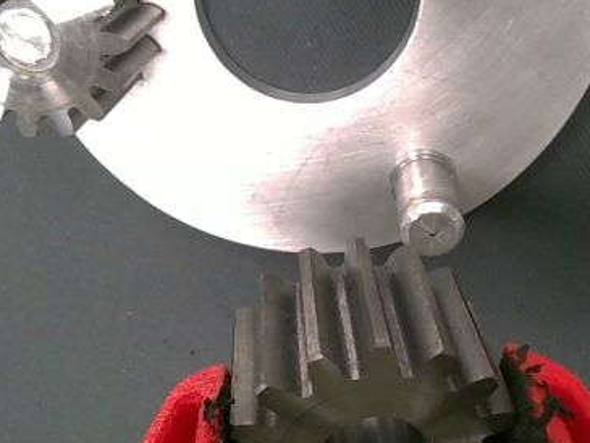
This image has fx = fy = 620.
Estimate the distance from the camera to the peg. I need it in cm.
Answer: 13.9 centimeters
Any idea how wide the peg is (cm)?
Answer: 1.4 centimeters
